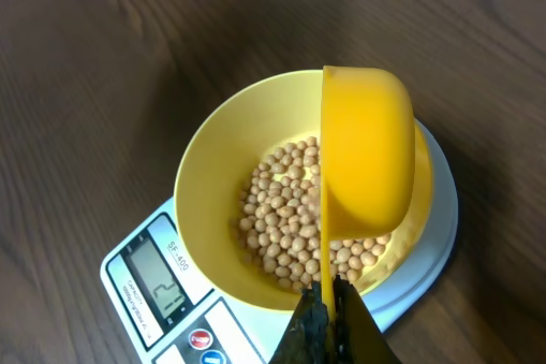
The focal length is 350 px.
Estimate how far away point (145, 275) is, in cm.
22.2
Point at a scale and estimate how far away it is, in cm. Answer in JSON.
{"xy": [205, 338], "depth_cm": 19.9}
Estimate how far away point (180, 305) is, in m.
0.21
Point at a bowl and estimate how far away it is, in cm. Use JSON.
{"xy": [269, 116], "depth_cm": 19.5}
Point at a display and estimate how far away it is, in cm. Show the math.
Pixel: (147, 261)
Opposite edges: (145, 285), (168, 271)
Apparent size = sqrt((168 - 145)**2 + (285 - 271)**2) = 27 px
Physical size ~ 1.8 cm
Depth = focal length * physical size / apparent size = 350 * 1.8 / 27 = 23.3 cm
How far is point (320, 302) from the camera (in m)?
0.09
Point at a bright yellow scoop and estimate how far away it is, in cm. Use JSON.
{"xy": [367, 114], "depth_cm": 10.5}
